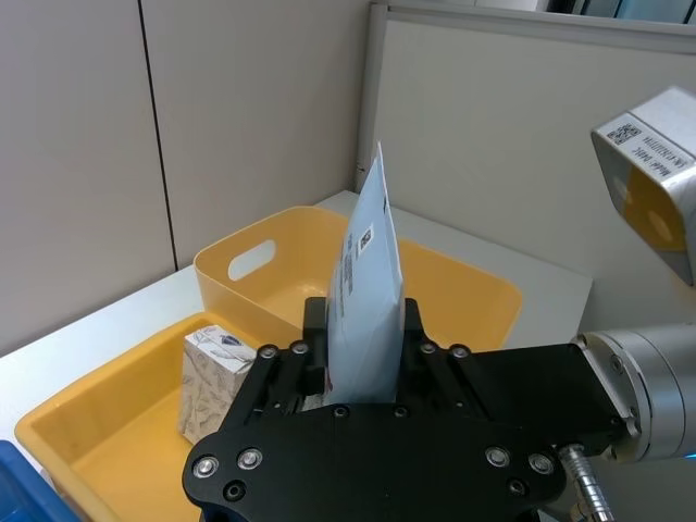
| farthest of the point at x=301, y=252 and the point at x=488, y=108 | the point at x=488, y=108 |
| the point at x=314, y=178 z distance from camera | 785 millimeters |
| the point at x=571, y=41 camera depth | 582 millimeters |
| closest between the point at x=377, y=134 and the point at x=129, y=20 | the point at x=129, y=20 |
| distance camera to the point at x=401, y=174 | 826 millimeters |
